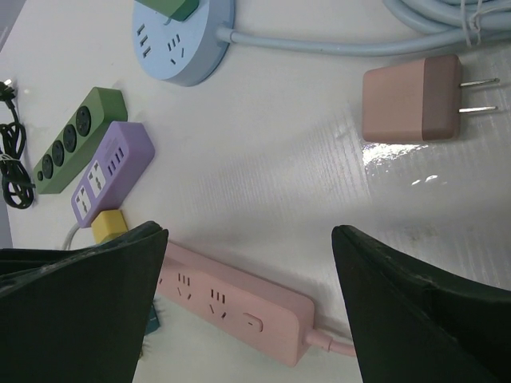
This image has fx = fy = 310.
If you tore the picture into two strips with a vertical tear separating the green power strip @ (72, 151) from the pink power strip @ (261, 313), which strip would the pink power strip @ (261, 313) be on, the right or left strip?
Right
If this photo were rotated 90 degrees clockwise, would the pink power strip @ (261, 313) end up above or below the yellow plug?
Below
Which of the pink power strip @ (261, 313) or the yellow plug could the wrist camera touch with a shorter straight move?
The pink power strip
